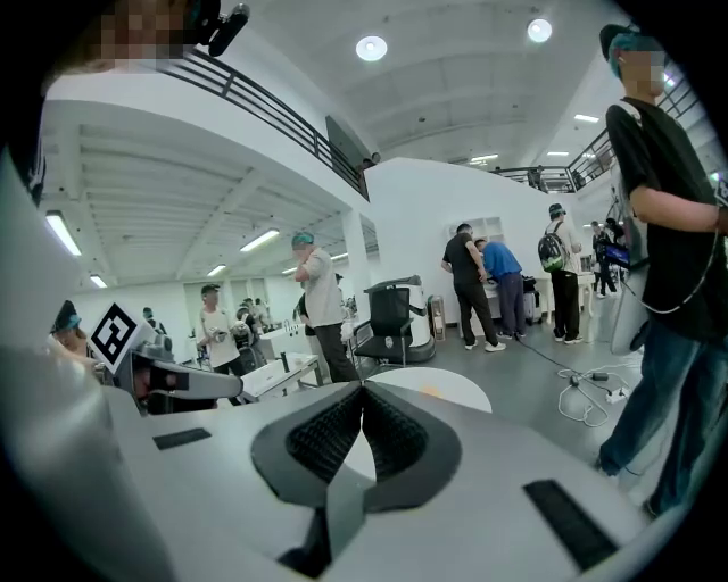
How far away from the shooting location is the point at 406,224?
299.9 centimetres

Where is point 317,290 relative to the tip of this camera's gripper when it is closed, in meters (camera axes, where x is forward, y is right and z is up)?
(1.233, -0.364, 0.084)

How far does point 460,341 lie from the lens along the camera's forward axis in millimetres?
2306

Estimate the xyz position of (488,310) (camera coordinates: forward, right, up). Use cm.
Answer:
(179.0, 148.5, -19.8)

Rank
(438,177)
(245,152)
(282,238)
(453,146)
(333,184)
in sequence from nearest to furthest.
1. (245,152)
2. (333,184)
3. (438,177)
4. (282,238)
5. (453,146)

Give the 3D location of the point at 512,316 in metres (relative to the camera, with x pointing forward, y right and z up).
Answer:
(1.881, 1.991, -0.299)

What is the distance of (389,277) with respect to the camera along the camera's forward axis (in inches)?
129.16

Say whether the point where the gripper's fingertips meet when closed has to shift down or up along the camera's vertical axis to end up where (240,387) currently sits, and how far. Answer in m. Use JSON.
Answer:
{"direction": "down", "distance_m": 0.053}

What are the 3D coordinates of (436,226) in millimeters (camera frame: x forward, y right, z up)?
(2797, 1272, 1201)

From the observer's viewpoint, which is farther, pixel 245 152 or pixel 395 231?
pixel 395 231

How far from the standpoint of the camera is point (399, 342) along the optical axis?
1.67 metres

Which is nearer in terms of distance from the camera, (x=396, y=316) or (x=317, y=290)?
(x=317, y=290)

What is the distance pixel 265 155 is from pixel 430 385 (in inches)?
77.32

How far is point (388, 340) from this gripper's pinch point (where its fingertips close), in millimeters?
1625

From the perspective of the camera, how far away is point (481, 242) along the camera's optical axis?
212.2cm

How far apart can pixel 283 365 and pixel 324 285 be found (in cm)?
72.8

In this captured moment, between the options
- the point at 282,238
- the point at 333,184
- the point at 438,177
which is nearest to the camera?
the point at 333,184

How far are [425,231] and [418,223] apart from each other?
210mm

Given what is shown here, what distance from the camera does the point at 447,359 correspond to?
1.92m

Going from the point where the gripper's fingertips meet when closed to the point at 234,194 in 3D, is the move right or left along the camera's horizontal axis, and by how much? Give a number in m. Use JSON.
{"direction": "left", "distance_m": 1.496}

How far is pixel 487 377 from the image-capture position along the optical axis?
1380 mm

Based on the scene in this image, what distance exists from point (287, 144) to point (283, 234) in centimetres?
219.1

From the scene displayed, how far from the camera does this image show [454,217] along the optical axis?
2647mm

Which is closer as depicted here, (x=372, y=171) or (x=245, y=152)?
(x=245, y=152)

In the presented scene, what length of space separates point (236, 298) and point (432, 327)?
5.28 m

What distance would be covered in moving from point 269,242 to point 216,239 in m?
1.15

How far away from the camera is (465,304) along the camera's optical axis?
200.3cm
